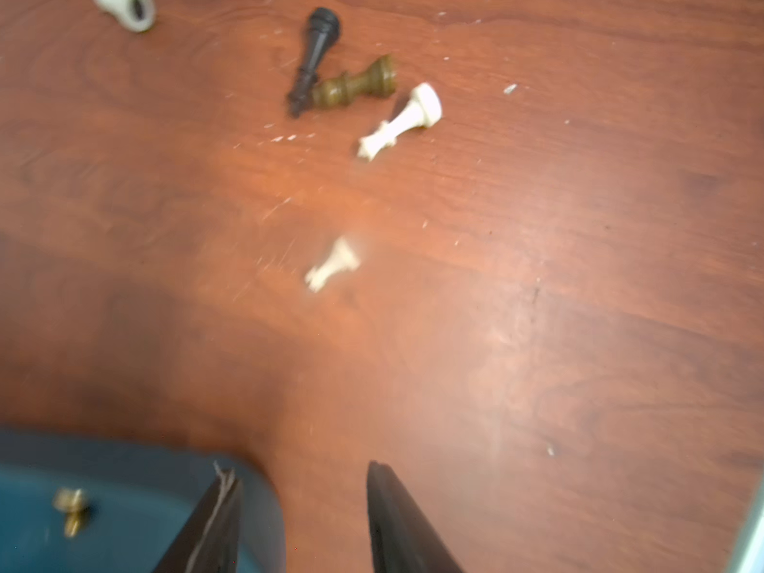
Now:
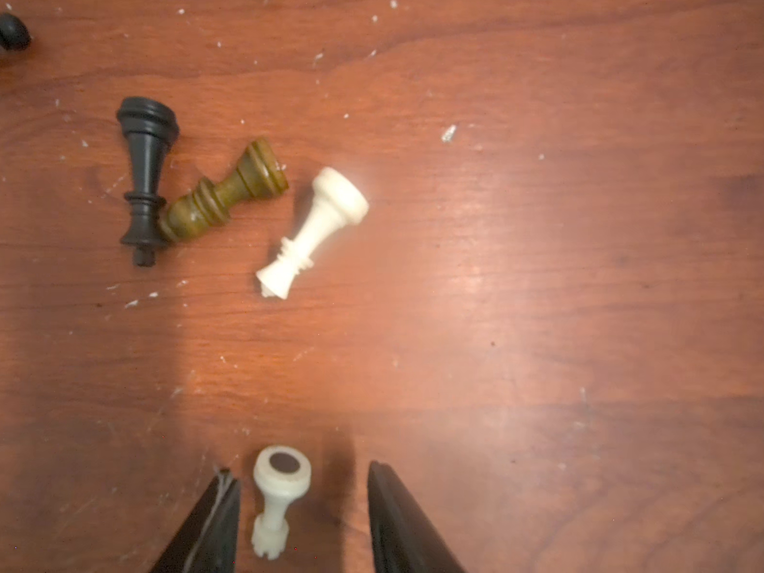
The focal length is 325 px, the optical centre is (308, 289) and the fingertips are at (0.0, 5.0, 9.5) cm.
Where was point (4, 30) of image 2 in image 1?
out of view
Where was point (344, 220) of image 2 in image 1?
[423, 120]
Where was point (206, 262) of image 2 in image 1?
[329, 126]
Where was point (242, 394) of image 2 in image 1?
[325, 214]
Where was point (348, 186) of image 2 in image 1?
[434, 98]
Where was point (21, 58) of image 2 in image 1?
out of view
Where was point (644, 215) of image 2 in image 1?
[623, 181]
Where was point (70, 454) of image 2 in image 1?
[216, 217]
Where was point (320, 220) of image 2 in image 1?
[409, 114]
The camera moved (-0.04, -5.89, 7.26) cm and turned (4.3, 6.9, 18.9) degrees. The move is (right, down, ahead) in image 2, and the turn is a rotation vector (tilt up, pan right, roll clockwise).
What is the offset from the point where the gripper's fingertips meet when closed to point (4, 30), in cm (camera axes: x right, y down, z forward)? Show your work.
In image 1: out of view, so can't triangulate
Depth by eye: about 10.8 cm
Right of the camera: about -10.1 cm
Down from the camera: about -8.1 cm
From the fingertips = (right, down, depth) - fingertips = (-10.1, -8.1, 10.8) - (0.0, 5.0, 9.5) = (-10.1, -13.1, 1.3) cm
If I closed now, would that point be between the fingertips? no
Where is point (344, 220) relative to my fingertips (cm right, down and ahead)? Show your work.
In image 1: (423, 120)
Lens distortion: small, but non-square pixels can throw off triangulation
Depth by eye: about 10.5 cm
Right of the camera = (x - centre x) * depth / focal length = (344 - 308) * 10.5 / 325 = 1.2 cm
Down from the camera = (y - centre y) * depth / focal length = (220 - 289) * 10.5 / 325 = -2.2 cm
From the fingertips = (right, down, depth) - fingertips = (1.2, -2.2, 10.5) - (0.0, 5.0, 9.5) = (1.2, -7.2, 1.0) cm
If I closed now, would that point be between the fingertips? no
